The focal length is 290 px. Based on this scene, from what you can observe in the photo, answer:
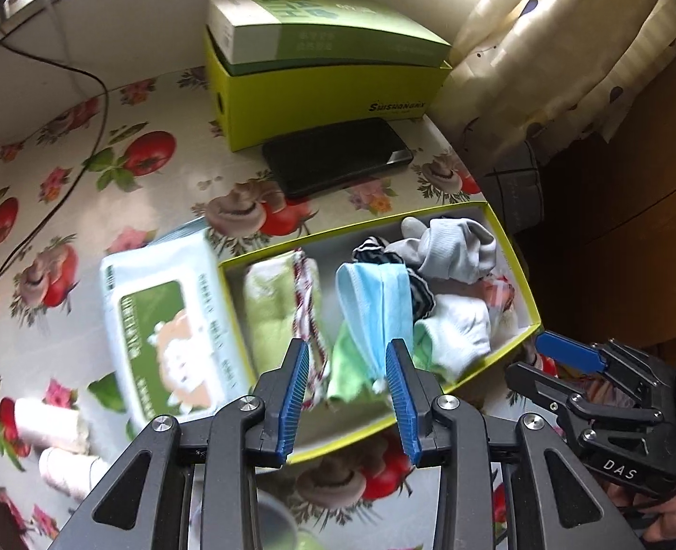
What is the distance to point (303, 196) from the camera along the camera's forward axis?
0.894 feet

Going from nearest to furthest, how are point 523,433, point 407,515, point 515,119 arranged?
1. point 523,433
2. point 407,515
3. point 515,119

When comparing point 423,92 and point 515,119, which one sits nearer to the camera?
point 423,92

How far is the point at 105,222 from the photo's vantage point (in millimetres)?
216

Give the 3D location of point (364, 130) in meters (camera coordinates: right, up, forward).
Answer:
(0.030, 0.170, 0.311)

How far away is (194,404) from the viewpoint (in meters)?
0.138

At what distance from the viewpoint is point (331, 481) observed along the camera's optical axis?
0.644 feet

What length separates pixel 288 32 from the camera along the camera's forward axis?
0.168 metres

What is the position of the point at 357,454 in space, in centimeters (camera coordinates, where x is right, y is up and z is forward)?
(1.5, -14.9, 20.9)

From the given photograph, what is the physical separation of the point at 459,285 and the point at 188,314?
22.6cm

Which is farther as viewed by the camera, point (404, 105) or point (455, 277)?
point (404, 105)

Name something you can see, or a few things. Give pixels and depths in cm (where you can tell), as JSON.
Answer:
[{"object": "cup", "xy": [275, 533]}, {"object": "cable", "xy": [73, 189]}, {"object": "black phone", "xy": [337, 154], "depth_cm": 29.0}, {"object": "blue face mask", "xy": [375, 301], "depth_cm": 19.8}, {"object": "shallow yellow-green box", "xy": [519, 278], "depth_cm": 27.3}, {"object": "grey sock", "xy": [460, 245], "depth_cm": 22.3}]

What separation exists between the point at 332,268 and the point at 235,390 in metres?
0.136

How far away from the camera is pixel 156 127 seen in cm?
26.3

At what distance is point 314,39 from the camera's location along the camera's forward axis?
18.4 cm

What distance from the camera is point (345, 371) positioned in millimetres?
193

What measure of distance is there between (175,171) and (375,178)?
0.215 m

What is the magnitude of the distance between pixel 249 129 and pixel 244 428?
27.1 cm
